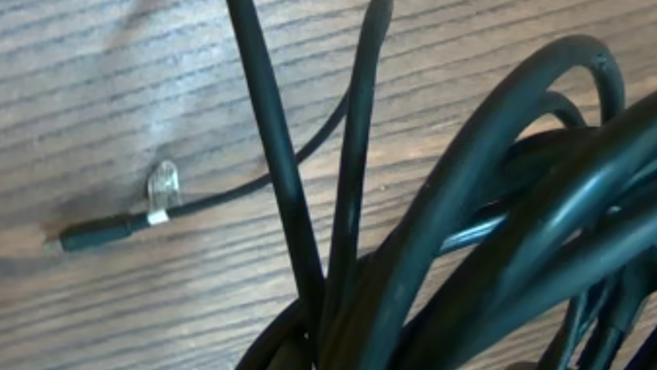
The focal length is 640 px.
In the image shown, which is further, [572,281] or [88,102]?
[88,102]

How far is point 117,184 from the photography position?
216 mm

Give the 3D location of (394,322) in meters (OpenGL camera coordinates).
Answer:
(0.008, -0.017, -0.079)

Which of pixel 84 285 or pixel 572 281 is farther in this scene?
pixel 84 285

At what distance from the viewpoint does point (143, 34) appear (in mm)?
216

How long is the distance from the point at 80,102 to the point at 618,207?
17.9 cm

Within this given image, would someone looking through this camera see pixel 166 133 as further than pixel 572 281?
Yes

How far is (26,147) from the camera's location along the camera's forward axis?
20.6 cm

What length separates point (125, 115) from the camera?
0.707ft

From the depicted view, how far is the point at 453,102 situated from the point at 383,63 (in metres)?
0.035

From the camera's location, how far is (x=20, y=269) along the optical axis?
20.8cm

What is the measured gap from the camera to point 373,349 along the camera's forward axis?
0.256 ft

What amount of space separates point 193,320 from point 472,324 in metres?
0.164

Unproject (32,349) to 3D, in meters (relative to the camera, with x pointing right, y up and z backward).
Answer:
(-0.095, -0.053, -0.210)

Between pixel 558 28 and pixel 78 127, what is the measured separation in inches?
7.86

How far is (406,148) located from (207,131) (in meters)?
0.078

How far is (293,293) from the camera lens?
0.777ft

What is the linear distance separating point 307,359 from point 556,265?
3.5 centimetres

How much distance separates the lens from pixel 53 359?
212 millimetres

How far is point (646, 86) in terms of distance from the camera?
0.952 ft

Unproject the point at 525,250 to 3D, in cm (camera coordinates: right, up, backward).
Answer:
(2.4, -0.8, -7.8)
